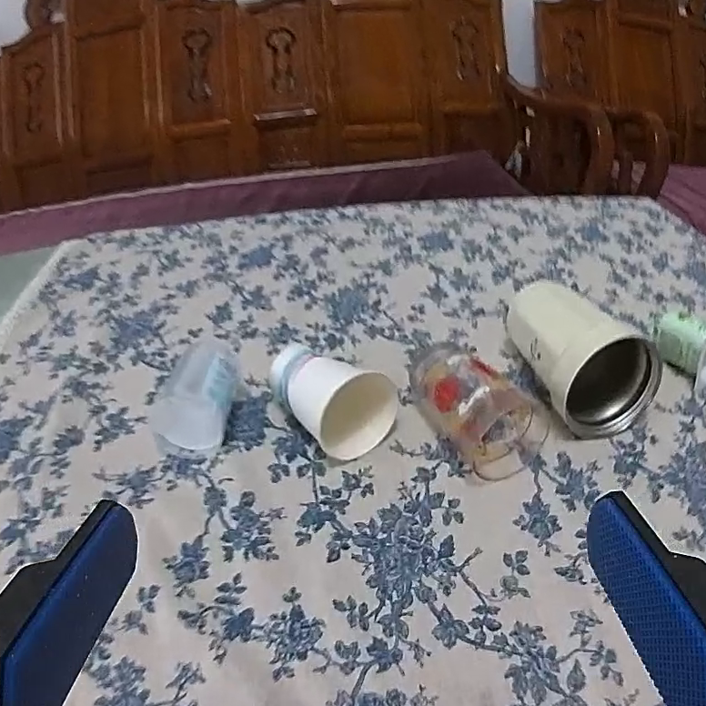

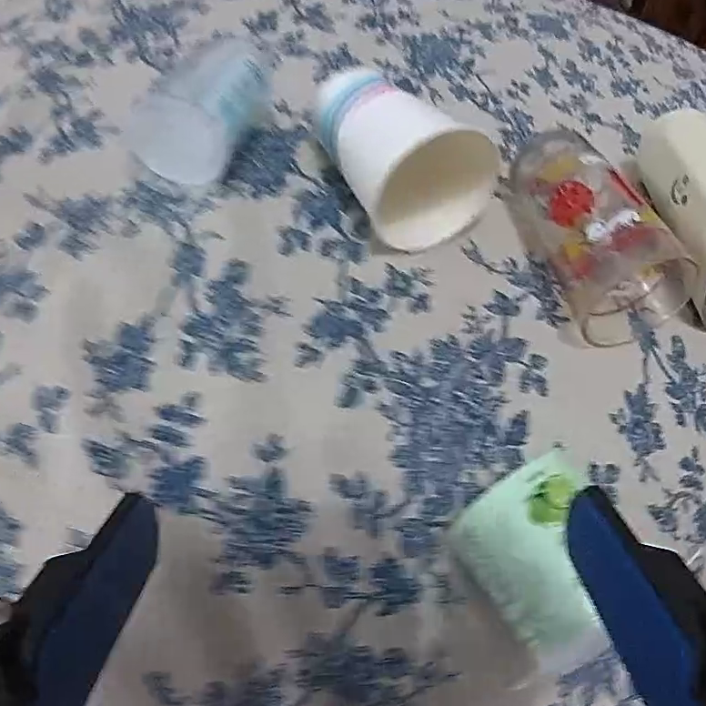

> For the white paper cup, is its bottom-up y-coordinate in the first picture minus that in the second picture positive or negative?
negative
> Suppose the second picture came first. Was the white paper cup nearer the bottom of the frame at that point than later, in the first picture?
no
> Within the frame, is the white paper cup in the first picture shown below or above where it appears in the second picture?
below
